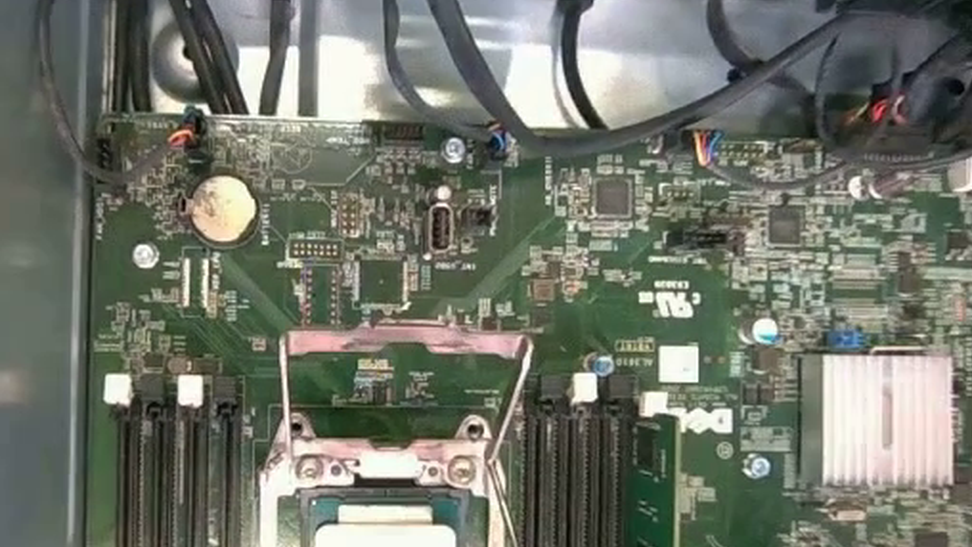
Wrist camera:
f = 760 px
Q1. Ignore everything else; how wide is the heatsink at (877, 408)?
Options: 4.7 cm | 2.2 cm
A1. 4.7 cm

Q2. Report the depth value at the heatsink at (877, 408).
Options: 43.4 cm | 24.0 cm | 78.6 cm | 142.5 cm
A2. 24.0 cm

